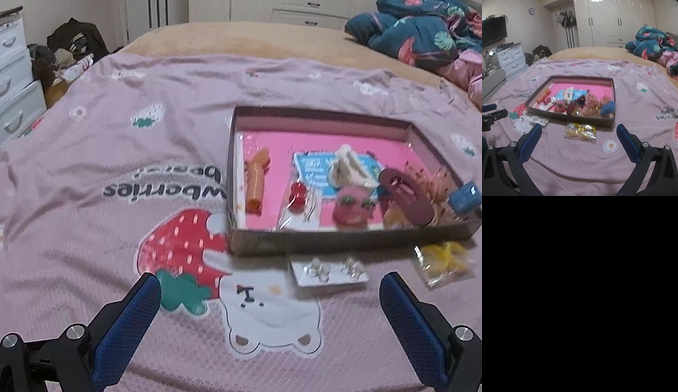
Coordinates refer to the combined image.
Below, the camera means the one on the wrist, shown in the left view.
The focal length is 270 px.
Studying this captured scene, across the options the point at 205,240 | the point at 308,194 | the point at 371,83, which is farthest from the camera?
the point at 371,83

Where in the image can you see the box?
(352, 237)

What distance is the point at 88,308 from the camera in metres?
0.185

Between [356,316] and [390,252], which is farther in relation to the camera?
[390,252]

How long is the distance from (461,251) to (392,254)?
3.63 inches

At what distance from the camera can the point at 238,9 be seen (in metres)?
2.128

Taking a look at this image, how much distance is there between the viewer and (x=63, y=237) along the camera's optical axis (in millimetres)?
237

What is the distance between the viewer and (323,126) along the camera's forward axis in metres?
0.394

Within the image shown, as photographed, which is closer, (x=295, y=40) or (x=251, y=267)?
(x=251, y=267)

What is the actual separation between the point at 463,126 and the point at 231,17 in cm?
241.1

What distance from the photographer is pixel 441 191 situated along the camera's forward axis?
10.50 inches

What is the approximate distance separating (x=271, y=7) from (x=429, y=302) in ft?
8.893

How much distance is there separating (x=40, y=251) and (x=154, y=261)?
0.134 metres

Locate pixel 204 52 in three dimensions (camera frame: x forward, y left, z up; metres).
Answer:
(0.782, 0.129, 0.463)

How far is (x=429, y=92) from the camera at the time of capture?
598 millimetres

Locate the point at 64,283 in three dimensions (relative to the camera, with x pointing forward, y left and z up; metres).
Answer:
(0.198, 0.163, -0.077)

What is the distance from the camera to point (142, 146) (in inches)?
13.60

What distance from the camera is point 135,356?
16.0 cm
